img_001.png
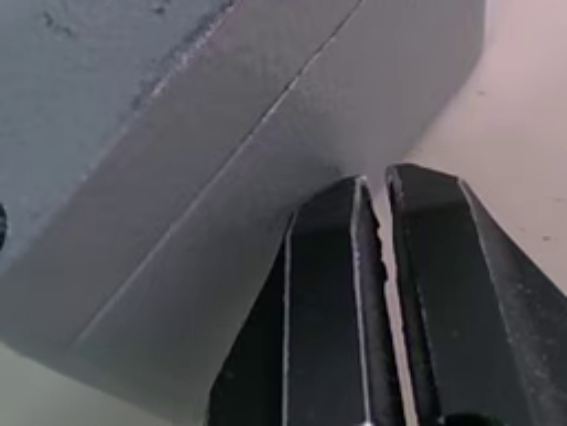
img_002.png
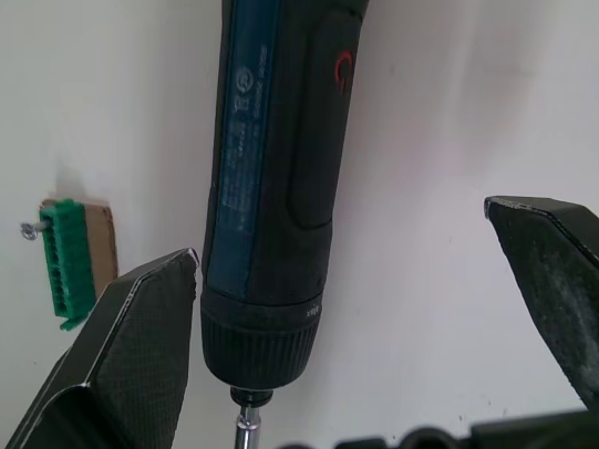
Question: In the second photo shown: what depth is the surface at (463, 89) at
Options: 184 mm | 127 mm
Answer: 127 mm

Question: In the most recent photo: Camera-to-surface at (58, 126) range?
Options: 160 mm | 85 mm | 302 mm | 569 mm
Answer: 160 mm

